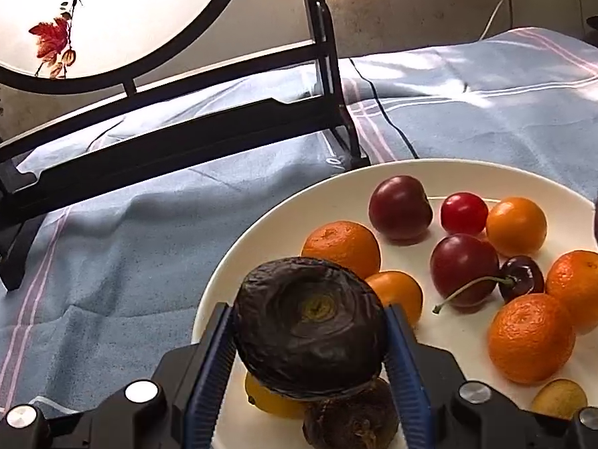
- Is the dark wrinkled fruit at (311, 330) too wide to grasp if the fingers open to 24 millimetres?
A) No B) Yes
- B) Yes
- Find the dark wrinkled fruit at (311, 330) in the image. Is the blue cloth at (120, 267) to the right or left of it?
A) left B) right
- A) left
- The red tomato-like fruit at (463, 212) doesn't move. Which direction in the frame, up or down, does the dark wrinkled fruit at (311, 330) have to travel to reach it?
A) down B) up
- B) up
